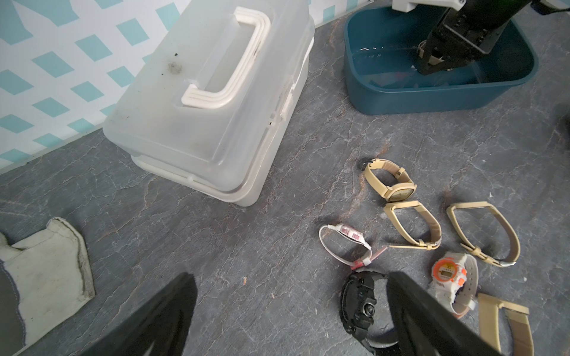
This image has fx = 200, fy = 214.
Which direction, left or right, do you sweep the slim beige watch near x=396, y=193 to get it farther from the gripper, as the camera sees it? right
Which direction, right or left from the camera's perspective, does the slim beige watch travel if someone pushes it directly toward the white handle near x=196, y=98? left
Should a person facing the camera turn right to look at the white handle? yes
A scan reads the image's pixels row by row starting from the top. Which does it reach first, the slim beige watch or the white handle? the white handle
